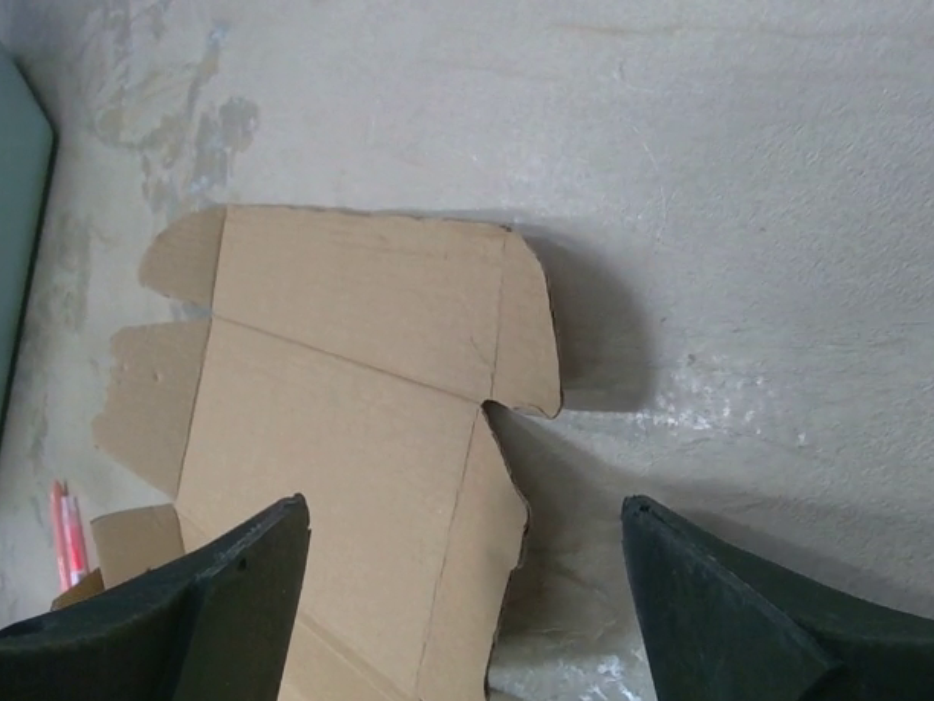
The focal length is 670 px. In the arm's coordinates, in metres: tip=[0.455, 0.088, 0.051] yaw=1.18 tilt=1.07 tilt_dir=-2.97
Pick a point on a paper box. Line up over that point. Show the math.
Paper box: pixel (312, 396)
Spot straight below the gripper: (572, 520)
Gap right in the image ≈ -0.120 m
Gap up in the image ≈ 0.038 m
Image right, in the arm's axes = (cos(yaw), sin(yaw)) = (cos(1.18), sin(1.18)) = (0.381, 0.925)
Image up, in the arm's axes = (-sin(yaw), cos(yaw)) = (-0.925, 0.381)
Move = gap right × image right + gap up × image up = -0.120 × (0.381, 0.925) + 0.038 × (-0.925, 0.381) = (-0.081, -0.097) m
Goal = tip + move = (0.455, 0.088) + (-0.081, -0.097) = (0.374, -0.009) m
Distance to move = √((-0.081)² + (-0.097)²) = 0.126 m
Lined up already (within 0.02 m)? 0.126 ≥ 0.02, so no
